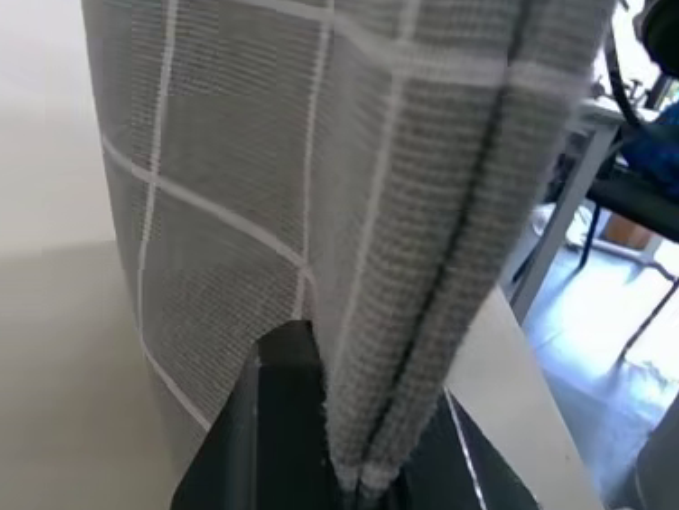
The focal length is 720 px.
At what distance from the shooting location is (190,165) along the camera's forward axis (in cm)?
11.6

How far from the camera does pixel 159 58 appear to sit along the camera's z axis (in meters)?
0.117

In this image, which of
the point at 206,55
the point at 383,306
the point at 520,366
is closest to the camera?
the point at 383,306

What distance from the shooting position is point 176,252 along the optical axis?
12.3 cm

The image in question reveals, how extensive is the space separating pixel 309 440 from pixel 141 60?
0.269 feet

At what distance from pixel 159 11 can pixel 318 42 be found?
0.038 metres

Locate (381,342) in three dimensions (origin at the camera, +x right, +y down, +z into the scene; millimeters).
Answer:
(3, 7, 60)

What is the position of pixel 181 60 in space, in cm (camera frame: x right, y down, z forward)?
(-2.5, -3.1, 11.3)

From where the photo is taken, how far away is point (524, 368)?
0.883ft

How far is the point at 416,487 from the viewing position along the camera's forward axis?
6.0cm

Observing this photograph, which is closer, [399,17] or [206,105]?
[399,17]

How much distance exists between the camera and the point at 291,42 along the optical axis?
0.313 feet

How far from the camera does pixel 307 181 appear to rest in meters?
0.094

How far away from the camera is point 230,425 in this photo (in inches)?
2.65

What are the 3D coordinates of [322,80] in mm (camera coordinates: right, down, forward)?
(-2, -21, 89)

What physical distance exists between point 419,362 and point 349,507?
0.015m

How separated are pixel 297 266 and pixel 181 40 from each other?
42 mm

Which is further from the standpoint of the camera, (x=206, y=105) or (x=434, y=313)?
(x=206, y=105)

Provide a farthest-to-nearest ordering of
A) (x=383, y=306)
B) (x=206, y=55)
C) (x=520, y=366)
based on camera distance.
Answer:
(x=520, y=366) > (x=206, y=55) > (x=383, y=306)

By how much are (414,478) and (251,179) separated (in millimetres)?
58

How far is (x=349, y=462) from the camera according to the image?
0.062m

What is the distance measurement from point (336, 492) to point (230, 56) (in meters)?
0.069

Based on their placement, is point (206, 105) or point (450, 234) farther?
point (206, 105)
